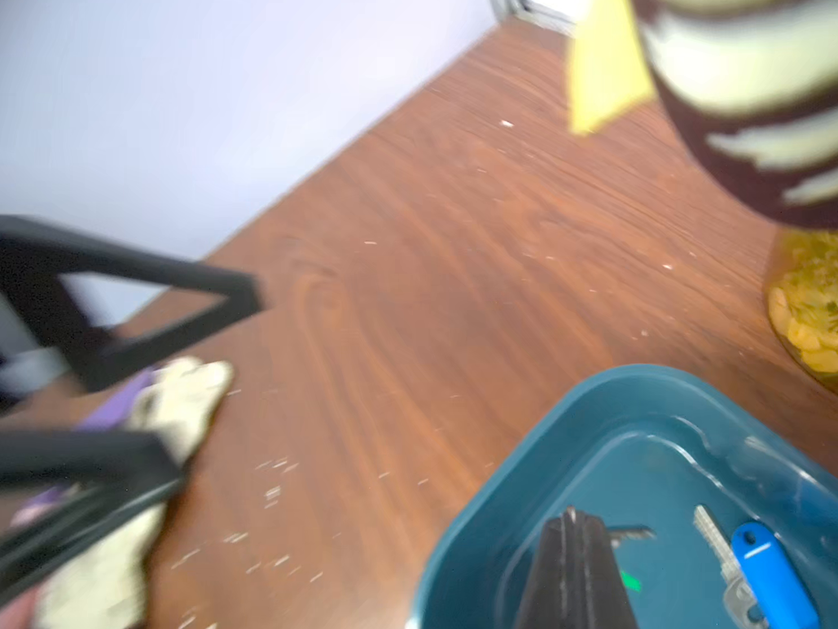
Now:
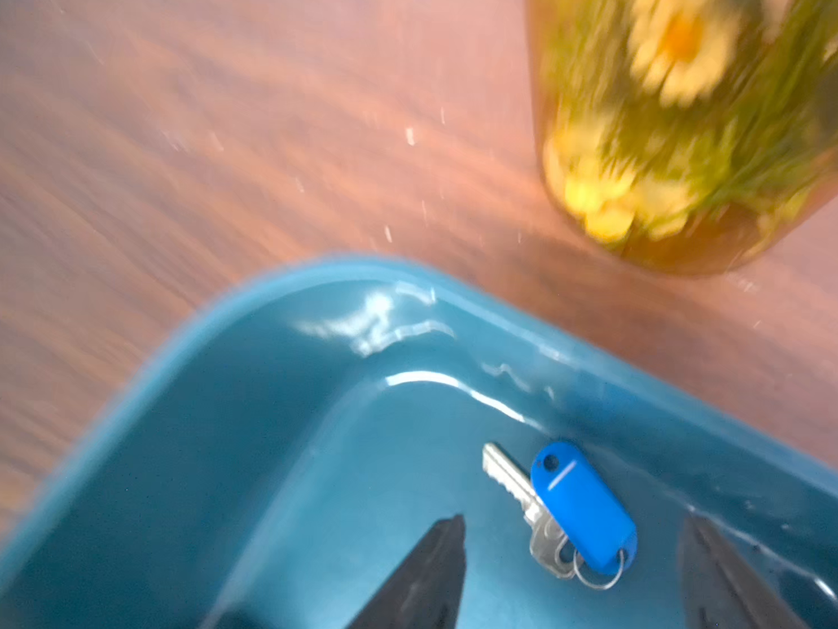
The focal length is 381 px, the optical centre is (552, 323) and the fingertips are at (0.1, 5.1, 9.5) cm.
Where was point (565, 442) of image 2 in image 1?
[762, 526]
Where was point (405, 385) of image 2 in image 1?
[645, 441]
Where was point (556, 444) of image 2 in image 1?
[755, 524]
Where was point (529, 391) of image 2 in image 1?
[741, 476]
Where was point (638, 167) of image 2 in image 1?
out of view
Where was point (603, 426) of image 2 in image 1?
[799, 523]
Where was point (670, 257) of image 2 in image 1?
out of view
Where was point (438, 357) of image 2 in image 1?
[673, 429]
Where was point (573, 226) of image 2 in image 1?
[789, 354]
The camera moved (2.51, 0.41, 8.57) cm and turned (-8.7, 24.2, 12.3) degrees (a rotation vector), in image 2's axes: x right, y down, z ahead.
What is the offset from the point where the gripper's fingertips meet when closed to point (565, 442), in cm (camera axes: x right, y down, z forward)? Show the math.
Same point in image 1: (762, 526)
Lens distortion: small, but non-square pixels can throw off triangulation
Depth by eye ≈ 15.1 cm
Right of the camera ≈ 0.5 cm
Down from the camera ≈ 4.4 cm
Offset = (right, down, depth) - fingertips = (0.5, 4.4, 15.1) - (0.1, 5.1, 9.5) = (0.4, -0.7, 5.6) cm
Between the fingers? no
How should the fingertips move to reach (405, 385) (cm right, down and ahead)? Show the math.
Same point in image 1: (645, 441)
Lens distortion: small
Corrected for the turn = (645, 441) rotated by (8.7, -24.2, -12.3) degrees = (498, 374)
Parallax in x = 498 - 405 = 93 px
Pixels from centre = 498 - 552 = -54 px
Depth = (focal length · move right - pixels from centre · move ahead) / parallax = (381 · 2.51 - (-54) · 8.57) / 93 = (956.31 - (-462.78)) / 93 = 1419.09 / 93 = 15.3 cm
Right of the camera = (x - centre x) · depth / focal length = (405 - 552) · 15.3 / 381 = -5.9 cm
Down from the camera = (y - centre y) · depth / focal length = (385 - 323) · 15.3 / 381 = 2.5 cm
Offset = (right, down, depth) - fingertips = (-5.9, 2.5, 15.3) - (0.1, 5.1, 9.5) = (-6.0, -2.6, 5.8) cm
Between the fingers? no
